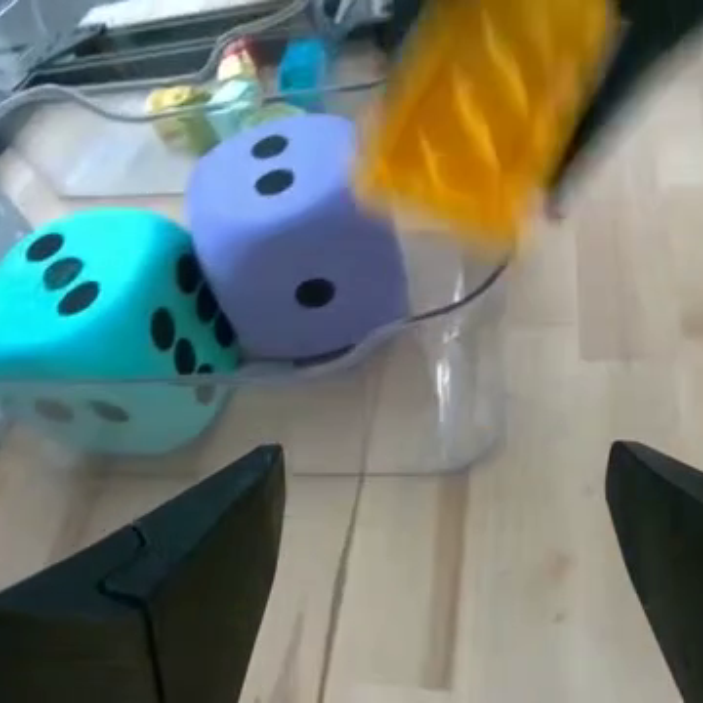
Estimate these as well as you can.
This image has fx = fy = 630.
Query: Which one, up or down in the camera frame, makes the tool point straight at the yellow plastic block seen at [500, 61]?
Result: up
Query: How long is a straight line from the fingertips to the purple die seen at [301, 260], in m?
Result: 0.163
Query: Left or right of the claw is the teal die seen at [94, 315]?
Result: left
